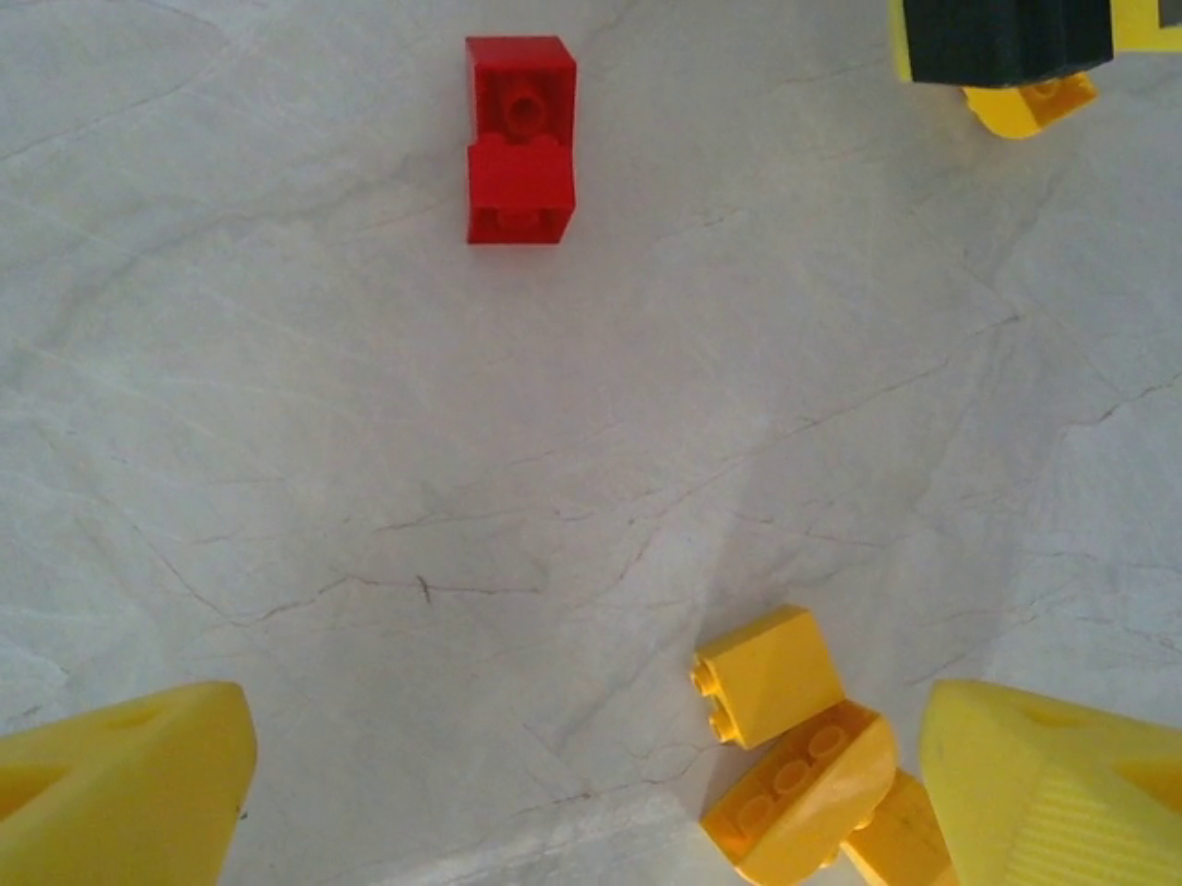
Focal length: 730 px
length the red lego @ <523, 74> please
A) 6.4 cm
B) 12.3 cm
A) 6.4 cm

How far back from the lens is the red lego @ <523, 74>?
A) 71.7 cm
B) 22.3 cm
C) 128.5 cm
D) 40.0 cm
B) 22.3 cm

